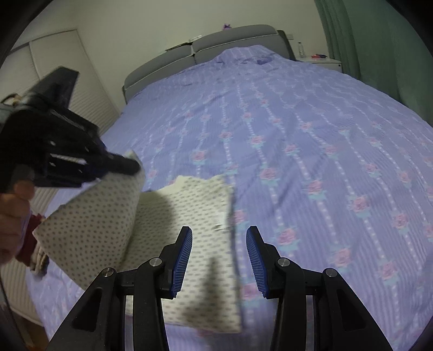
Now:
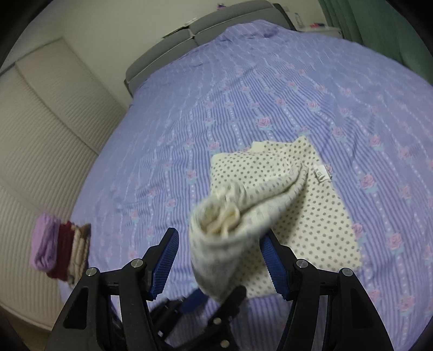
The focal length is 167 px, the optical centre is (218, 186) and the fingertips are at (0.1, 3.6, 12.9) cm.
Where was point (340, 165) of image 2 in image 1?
[257, 212]
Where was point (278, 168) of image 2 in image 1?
[188, 207]
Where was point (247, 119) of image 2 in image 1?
[186, 150]
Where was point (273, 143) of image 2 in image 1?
[195, 179]
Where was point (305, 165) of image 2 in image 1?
[212, 208]
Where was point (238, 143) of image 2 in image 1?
[168, 175]
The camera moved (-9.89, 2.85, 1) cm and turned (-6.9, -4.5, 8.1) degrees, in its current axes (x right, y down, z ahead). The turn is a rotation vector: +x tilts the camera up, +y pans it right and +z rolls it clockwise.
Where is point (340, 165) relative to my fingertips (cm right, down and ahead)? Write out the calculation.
Same point in image 1: (257, 212)
Lens distortion: too large to triangulate
Depth by eye ≈ 17.4 cm
Right of the camera ≈ 15.9 cm
Down from the camera ≈ -2.7 cm
From the fingertips = (right, down, depth) - fingertips = (15.9, -2.7, 17.4) - (0.1, 3.6, 12.9) = (15.8, -6.3, 4.5) cm
If I closed now, would that point be between the fingertips? no
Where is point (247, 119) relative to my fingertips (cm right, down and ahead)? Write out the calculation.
Same point in image 1: (186, 150)
Lens distortion: small
Corrected for the turn = (186, 150) rotated by (6.9, 4.5, -8.1) degrees = (192, 133)
Shift in x = 192 - 247 = -55 px
Pixels from centre = 192 - 218 = -26 px
Depth = (focal length · move right - pixels from centre · move ahead) / shift = (167 · (-9.89) - (-26) · 1) / (-55) = (-1651.63 - (-26)) / (-55) = -1625.63 / (-55) = 29.6 cm
Right of the camera ≈ 5.5 cm
Down from the camera ≈ -12.7 cm
From the fingertips = (right, down, depth) - fingertips = (5.5, -12.7, 29.6) - (0.1, 3.6, 12.9) = (5.4, -16.3, 16.7) cm
If I closed now, would that point be between the fingertips? no
